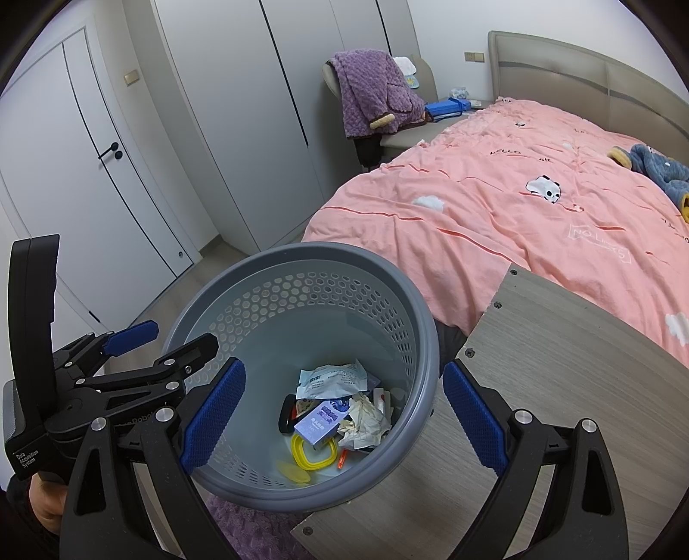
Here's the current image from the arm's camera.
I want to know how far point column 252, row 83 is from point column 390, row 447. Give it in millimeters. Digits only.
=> 1368
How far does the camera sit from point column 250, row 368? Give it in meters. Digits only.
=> 0.349
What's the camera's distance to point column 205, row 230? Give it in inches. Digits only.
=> 62.8
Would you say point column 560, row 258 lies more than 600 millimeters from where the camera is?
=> No.
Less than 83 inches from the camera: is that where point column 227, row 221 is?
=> Yes.
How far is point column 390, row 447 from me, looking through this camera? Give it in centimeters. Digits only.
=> 14.0
